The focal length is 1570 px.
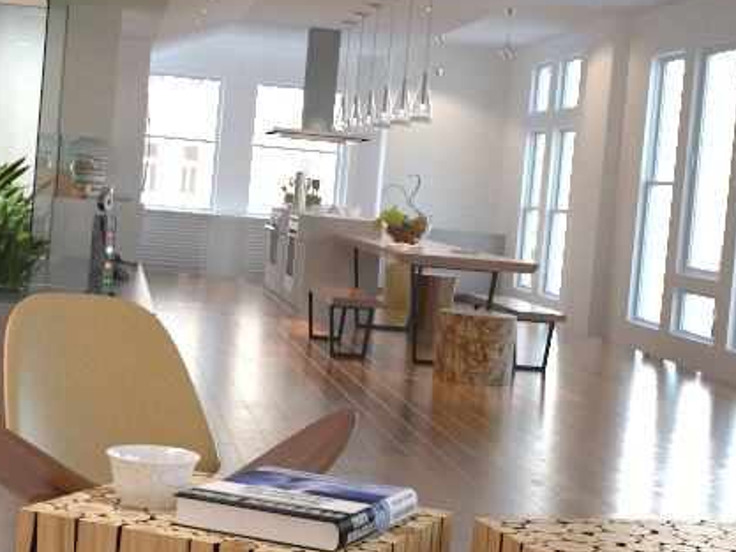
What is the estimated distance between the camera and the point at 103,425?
12.4 feet

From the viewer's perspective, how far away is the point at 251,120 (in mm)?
17041

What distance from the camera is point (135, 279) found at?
9.95 metres

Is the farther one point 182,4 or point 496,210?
point 496,210

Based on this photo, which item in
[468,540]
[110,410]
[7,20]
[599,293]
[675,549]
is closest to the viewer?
[675,549]

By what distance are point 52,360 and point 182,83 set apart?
44.4ft

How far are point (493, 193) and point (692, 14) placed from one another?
218 inches

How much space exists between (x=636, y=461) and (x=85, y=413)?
3.53m

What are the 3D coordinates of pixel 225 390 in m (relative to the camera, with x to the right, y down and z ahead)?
(-0.72, 0.57, 7.84)

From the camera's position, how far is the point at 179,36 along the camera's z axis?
1451cm

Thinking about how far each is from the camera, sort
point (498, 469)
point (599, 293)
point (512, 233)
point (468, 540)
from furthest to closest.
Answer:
point (512, 233) → point (599, 293) → point (498, 469) → point (468, 540)

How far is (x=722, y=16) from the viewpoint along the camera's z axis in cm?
1106

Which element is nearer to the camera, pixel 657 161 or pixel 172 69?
pixel 657 161

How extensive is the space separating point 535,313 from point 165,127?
806cm

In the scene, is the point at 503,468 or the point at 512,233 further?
the point at 512,233

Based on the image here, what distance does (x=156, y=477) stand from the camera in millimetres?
2478

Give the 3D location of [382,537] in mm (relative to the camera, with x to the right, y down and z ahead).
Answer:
(22, 407, 2443)

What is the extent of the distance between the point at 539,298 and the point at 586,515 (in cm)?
978

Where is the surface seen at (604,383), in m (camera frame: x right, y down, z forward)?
(1.47, 0.67, 9.70)

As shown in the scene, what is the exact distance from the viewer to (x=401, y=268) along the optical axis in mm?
14388

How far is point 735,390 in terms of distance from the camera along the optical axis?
9.95m

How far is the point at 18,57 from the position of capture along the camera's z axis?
12.3 meters

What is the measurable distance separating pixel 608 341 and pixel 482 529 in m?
10.5
